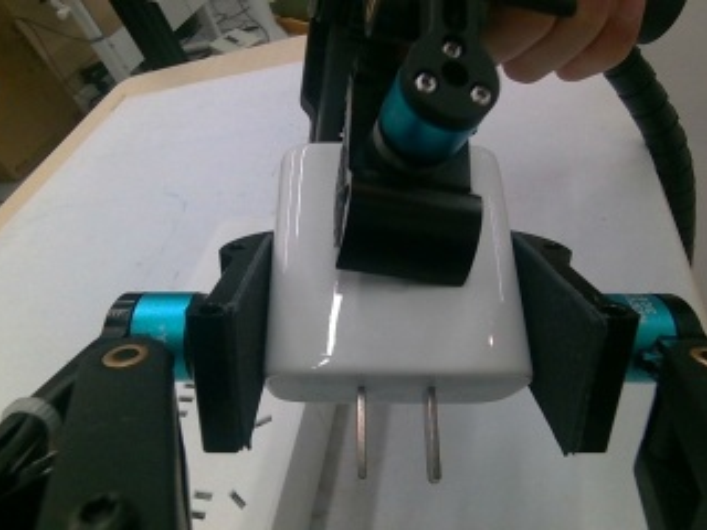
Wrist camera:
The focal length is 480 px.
depth reading for the spot at pixel (x=290, y=155) = 11.9 centimeters
pixel of the white charger = (x=392, y=299)
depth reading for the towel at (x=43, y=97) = not in frame
